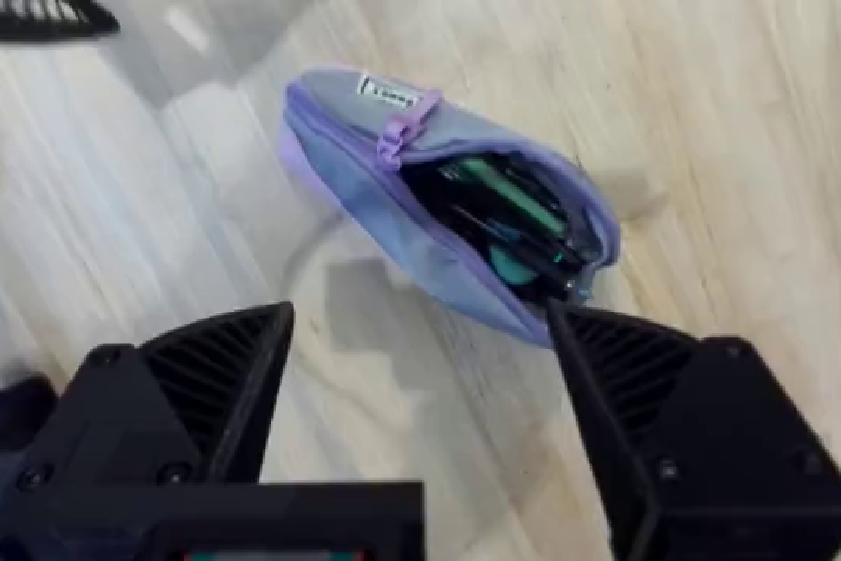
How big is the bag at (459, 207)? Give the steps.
Real size ≈ 20.0 cm
Opposite edges: (283, 117), (592, 275)
Size in pixels = √((592 − 283)² + (275 − 117)²) = 347 px
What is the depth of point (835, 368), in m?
0.39
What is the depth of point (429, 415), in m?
0.41
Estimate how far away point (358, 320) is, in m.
0.40
